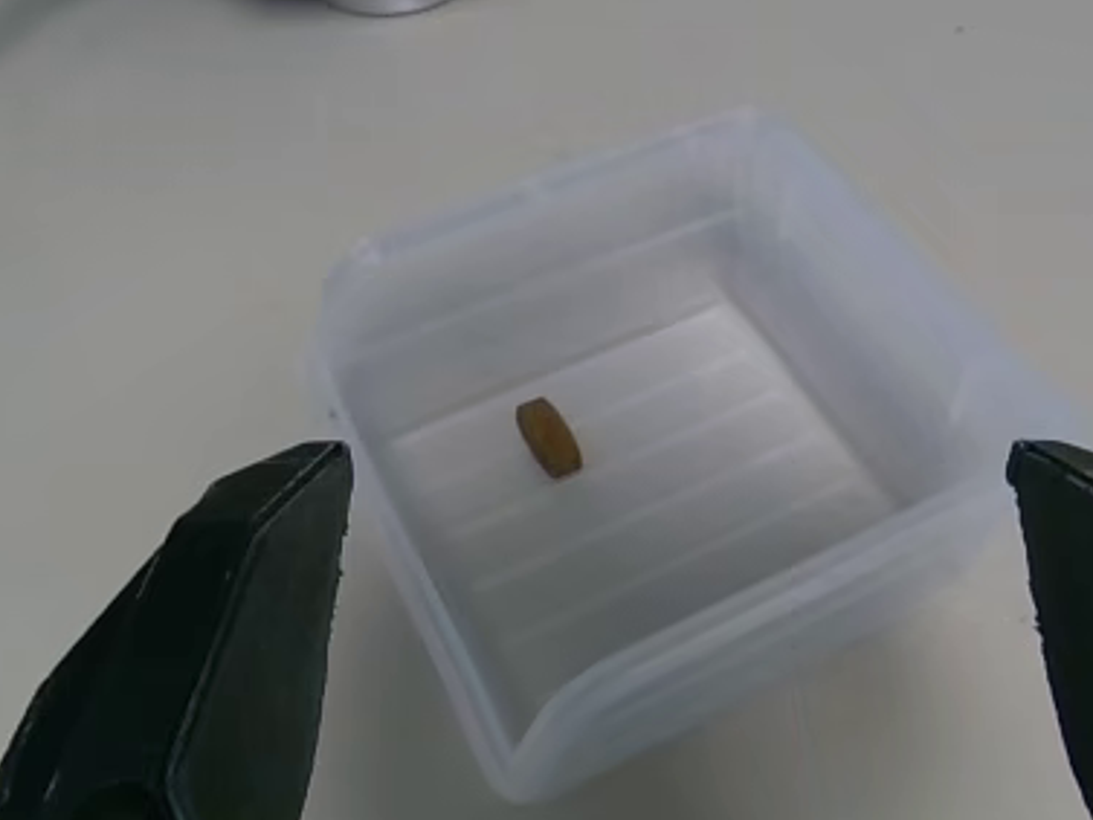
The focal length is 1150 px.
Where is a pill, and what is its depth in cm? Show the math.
Location: (549, 438)
Edges: (527, 400), (570, 475)
Span in the image = sqrt((570 - 527)**2 + (475 - 400)**2) = 86 px
Physical span ~ 1.7 cm
Distance from the camera = focal length * physical span / span in the image = 1150 * 1.7 / 86 = 22.7 cm
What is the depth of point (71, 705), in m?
0.083
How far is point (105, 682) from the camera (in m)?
0.085
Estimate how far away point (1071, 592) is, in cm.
10.9
